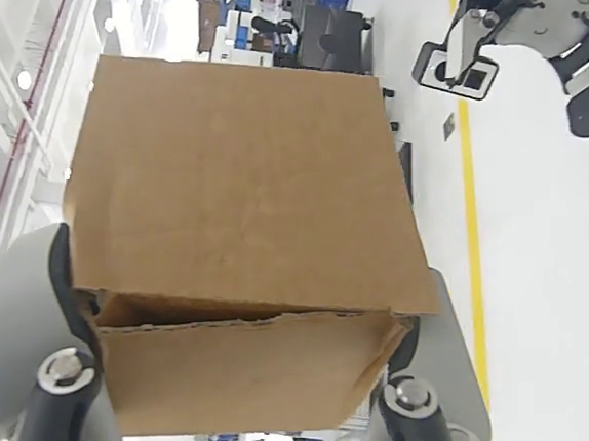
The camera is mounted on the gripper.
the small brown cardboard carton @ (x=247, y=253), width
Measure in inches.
Approx. 3.0 in.
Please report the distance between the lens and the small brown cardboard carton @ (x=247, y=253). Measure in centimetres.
Approx. 10.3 cm.
